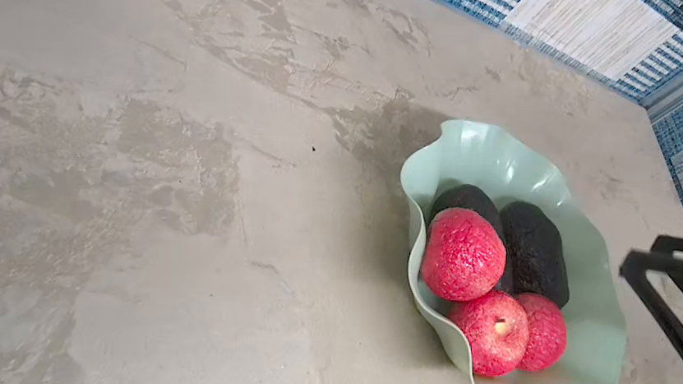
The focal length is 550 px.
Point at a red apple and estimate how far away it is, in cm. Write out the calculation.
Position in the image: (492, 321)
Endpoints: (480, 296), (511, 370)
Span in the image = √((511 - 480)² + (370 - 296)²) = 80 px
Real span ≈ 5.4 cm
Distance from the camera = focal length · real span / span in the image = 550 · 5.4 / 80 = 37.1 cm
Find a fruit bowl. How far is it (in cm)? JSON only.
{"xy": [476, 153], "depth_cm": 46.1}
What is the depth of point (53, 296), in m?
0.271
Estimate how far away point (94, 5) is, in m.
0.349
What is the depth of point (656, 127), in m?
0.929
